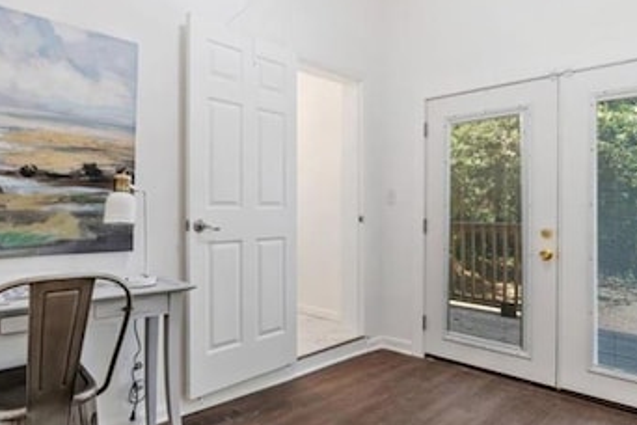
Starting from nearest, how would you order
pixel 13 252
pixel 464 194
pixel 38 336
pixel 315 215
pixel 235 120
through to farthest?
1. pixel 38 336
2. pixel 13 252
3. pixel 235 120
4. pixel 464 194
5. pixel 315 215

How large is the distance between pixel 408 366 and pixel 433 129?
1805 millimetres

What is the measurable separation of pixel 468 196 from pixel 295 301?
1490 millimetres

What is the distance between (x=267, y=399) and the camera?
114 inches

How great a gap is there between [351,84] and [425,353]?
222 cm

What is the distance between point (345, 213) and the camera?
3907mm

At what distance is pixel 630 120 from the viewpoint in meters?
2.84

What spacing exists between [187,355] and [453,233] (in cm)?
212

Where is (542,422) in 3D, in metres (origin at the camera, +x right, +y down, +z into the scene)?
(1.22, 1.15, 2.70)

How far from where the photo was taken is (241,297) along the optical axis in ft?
9.35

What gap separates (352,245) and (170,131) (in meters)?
1.86

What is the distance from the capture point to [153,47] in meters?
2.49

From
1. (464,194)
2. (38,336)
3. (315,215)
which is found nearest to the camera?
(38,336)

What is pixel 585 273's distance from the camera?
3001 millimetres

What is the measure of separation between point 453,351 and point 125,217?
264cm

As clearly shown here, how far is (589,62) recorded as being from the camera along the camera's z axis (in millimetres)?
2966

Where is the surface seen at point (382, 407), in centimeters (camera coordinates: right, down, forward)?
(37, 114, 284)

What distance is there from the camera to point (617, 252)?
9.53 ft

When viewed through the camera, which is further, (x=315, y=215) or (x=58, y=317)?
(x=315, y=215)

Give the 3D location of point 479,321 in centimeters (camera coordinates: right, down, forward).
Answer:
(114, 78, 348)

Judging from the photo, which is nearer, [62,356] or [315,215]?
[62,356]

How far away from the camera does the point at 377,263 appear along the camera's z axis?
398cm

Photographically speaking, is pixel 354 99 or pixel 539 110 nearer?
pixel 539 110
